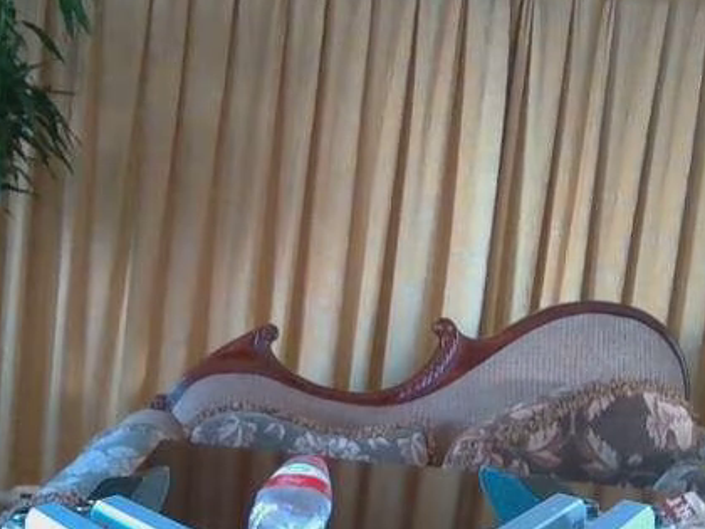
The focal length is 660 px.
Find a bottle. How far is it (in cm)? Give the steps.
Position in the image: (291, 499)
Endpoints: (254, 497), (333, 497)
Apparent size = 333 - 254 = 79 px
Actual size ≈ 7.7 cm
Distance from the camera = focal length * actual size / apparent size = 660 * 7.7 / 79 = 64.3 cm
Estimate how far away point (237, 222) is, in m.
2.637
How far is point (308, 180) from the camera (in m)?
2.625
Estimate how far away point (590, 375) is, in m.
2.031
